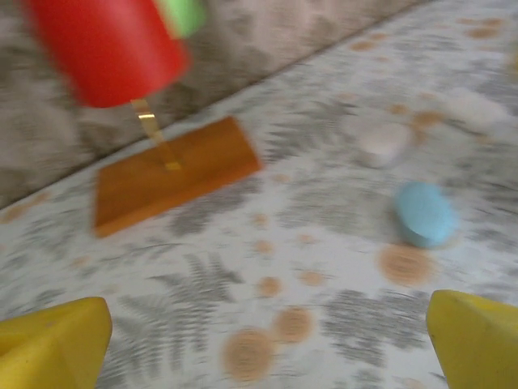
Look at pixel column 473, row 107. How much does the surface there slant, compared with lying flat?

5°

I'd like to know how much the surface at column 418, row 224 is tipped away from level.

12°

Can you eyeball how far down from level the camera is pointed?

44°

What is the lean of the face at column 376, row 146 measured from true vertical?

87°

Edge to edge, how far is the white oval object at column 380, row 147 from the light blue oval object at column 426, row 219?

52 millimeters

